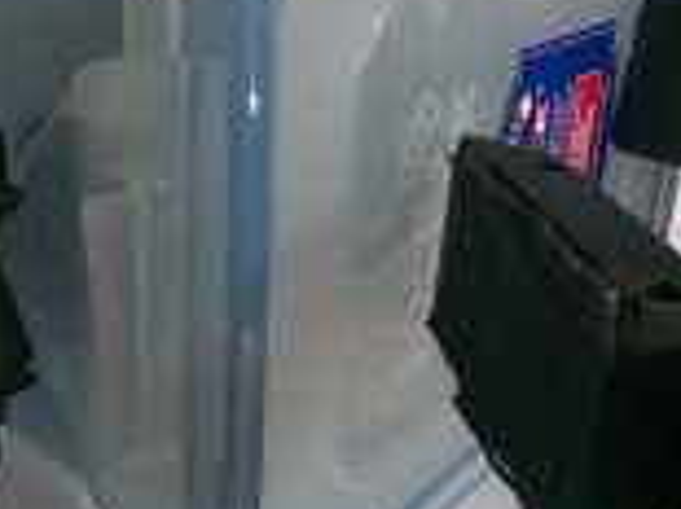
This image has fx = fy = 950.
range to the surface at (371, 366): 11.6 centimeters.
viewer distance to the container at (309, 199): 9.2 centimeters.
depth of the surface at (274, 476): 10.0 centimeters.
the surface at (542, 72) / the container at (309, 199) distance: 6.4 centimeters.
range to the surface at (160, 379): 8.7 centimeters.
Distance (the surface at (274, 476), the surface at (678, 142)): 7.5 centimeters.
